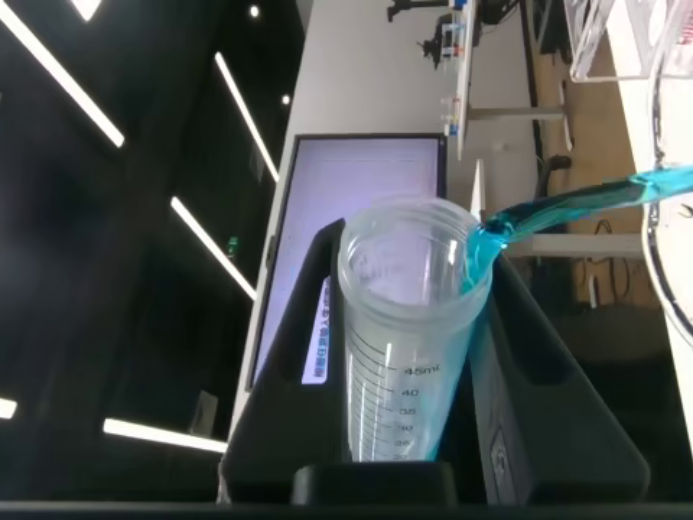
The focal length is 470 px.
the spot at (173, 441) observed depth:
4.8 m
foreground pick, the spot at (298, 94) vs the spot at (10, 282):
The spot at (10, 282)
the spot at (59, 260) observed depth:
3.8 m
